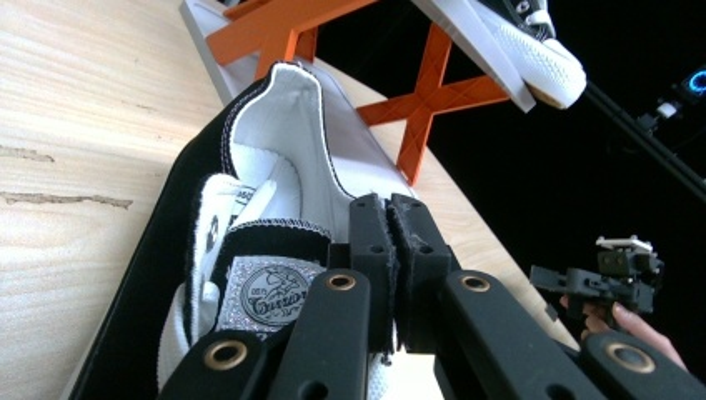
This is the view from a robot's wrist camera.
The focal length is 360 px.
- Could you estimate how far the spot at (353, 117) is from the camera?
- Depth: 48.9 cm.
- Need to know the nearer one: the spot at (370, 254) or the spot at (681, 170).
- The spot at (370, 254), it seems.
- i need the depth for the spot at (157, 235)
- The camera is 15.7 cm from the spot at (157, 235).
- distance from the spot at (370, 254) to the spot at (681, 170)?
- Just about 135.2 cm.
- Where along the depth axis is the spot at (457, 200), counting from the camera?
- The spot at (457, 200) sits about 61.0 cm away.
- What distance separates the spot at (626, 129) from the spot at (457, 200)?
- About 87.6 cm.
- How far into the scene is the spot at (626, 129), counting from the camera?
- Somewhere near 111.8 cm.
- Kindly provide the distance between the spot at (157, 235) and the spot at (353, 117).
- That's roughly 36.5 cm.
